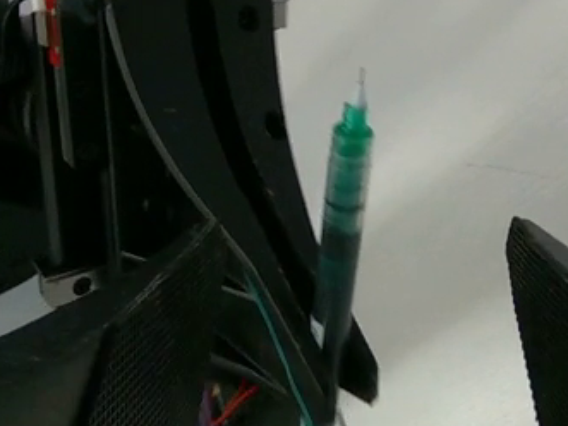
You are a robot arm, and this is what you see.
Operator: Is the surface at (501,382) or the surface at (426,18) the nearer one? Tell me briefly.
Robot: The surface at (501,382) is nearer.
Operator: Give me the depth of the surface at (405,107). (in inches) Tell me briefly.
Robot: Depth: 17.8 in.
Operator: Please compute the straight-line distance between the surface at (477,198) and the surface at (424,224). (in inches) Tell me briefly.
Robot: About 1.5 in.
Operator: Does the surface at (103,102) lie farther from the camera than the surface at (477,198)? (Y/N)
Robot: N
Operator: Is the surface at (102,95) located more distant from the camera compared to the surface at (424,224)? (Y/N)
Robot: N
